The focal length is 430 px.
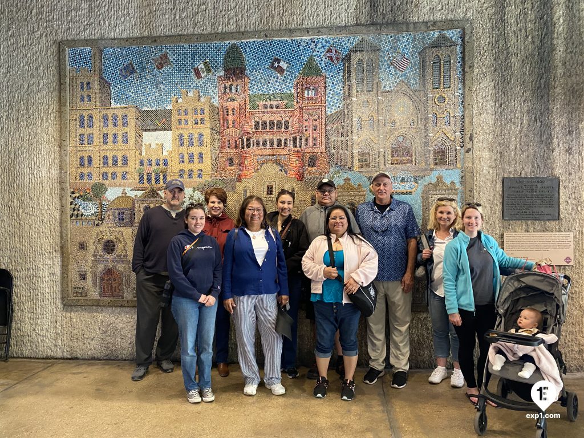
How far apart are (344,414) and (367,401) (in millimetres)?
327

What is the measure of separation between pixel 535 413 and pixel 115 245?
420 centimetres

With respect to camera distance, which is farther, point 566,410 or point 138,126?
point 138,126

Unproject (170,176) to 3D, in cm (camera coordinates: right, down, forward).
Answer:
(-131, -46, 467)

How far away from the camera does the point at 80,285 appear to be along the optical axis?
4.74 m

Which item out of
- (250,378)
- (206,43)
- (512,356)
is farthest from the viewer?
(206,43)

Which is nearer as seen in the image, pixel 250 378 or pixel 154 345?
pixel 250 378

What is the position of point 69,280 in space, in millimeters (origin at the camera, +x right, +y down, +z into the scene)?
(-2437, 677, 4750)

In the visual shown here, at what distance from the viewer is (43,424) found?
10.8 ft

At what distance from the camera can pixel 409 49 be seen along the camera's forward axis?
4422 millimetres

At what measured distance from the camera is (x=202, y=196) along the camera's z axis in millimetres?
4633

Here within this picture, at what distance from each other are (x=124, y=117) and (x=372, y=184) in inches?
109

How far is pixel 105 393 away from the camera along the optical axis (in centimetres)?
384

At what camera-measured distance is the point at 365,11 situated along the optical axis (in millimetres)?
4477

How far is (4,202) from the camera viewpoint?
189 inches

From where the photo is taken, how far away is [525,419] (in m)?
3.28

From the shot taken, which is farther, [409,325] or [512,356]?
[409,325]

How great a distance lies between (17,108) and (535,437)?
18.8ft

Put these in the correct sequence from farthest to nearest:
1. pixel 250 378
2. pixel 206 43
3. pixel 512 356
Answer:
1. pixel 206 43
2. pixel 250 378
3. pixel 512 356

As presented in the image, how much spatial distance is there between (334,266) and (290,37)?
98.6 inches

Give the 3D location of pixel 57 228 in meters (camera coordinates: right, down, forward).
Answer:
(-2.57, 0.11, 4.77)

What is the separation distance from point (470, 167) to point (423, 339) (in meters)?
1.79

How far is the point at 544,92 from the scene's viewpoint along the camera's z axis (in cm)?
429
